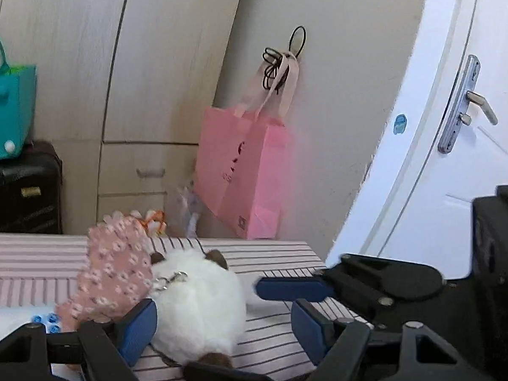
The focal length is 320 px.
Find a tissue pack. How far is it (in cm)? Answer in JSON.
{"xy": [4, 321], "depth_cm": 17.3}
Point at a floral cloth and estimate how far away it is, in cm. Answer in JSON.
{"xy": [115, 274], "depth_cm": 16.3}
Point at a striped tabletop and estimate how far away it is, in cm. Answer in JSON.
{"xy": [4, 262], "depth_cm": 23.6}
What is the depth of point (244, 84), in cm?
86.5
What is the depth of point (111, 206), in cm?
106.1
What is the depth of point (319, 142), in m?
0.599
